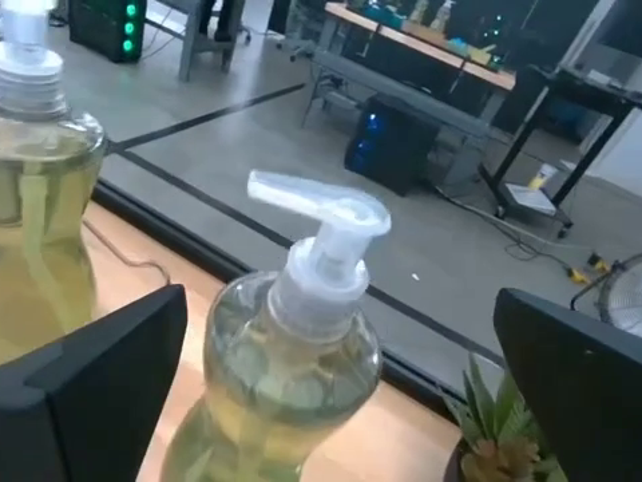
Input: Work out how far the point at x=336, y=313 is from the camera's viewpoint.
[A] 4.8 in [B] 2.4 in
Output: A
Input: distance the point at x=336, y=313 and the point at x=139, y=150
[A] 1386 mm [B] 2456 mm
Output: B
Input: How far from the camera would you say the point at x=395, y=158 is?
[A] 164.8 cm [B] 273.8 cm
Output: B
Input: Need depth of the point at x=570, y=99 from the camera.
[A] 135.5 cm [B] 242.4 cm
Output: B
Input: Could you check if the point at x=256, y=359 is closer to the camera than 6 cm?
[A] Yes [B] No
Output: B
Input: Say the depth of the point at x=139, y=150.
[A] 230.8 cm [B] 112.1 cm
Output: A
